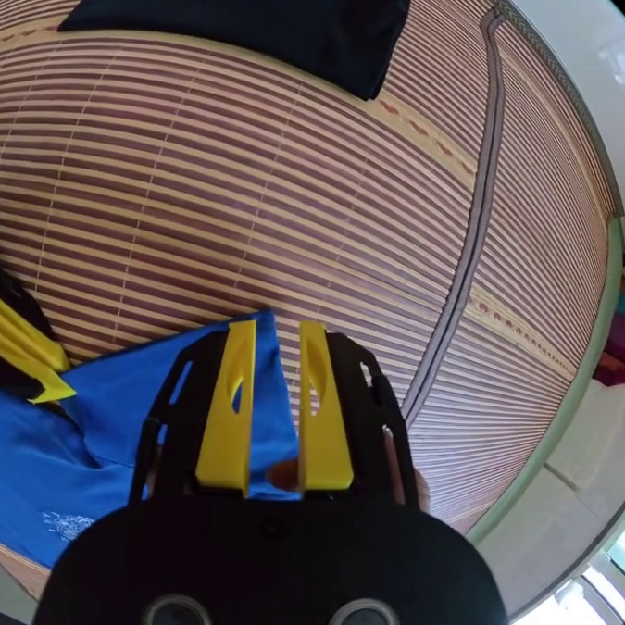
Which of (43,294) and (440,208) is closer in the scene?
(43,294)

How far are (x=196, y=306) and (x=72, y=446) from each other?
0.231 meters

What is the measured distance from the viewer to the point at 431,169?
0.983ft

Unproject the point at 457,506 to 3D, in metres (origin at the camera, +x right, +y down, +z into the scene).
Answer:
(0.437, 0.532, 0.555)

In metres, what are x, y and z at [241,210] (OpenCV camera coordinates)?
(-0.068, -0.101, 0.239)

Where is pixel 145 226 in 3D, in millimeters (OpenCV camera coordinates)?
(-158, -86, 211)

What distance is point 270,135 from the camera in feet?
0.762

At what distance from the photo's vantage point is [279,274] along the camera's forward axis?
0.265 meters

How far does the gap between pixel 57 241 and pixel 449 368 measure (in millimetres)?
544

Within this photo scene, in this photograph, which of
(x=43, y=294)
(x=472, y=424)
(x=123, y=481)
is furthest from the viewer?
(x=472, y=424)

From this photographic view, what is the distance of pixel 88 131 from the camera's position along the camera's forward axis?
16.4 centimetres

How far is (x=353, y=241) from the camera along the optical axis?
0.285 m

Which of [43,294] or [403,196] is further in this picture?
[403,196]

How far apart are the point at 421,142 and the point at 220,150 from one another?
0.251m

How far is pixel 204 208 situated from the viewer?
0.227 metres

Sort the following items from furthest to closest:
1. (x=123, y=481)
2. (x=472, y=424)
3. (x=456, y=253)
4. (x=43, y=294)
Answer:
(x=472, y=424), (x=456, y=253), (x=123, y=481), (x=43, y=294)

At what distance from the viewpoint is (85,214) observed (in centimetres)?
18.5

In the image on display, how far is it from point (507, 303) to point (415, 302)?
0.751 feet

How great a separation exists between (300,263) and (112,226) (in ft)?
0.648

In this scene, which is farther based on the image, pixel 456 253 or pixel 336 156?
pixel 456 253

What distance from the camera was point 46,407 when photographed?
183 mm

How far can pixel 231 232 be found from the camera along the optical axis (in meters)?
0.240

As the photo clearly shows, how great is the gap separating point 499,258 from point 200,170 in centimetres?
44.7
